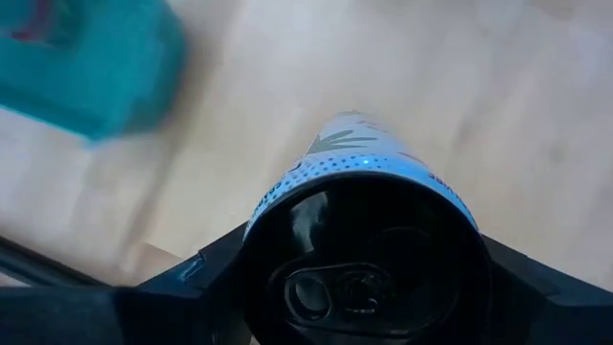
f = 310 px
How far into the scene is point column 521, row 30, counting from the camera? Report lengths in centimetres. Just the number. 28.3
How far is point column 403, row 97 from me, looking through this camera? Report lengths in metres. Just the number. 0.292
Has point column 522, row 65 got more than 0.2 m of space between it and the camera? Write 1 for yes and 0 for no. 1
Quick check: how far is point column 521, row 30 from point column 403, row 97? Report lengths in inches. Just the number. 4.8
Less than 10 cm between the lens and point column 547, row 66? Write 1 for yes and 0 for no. 0
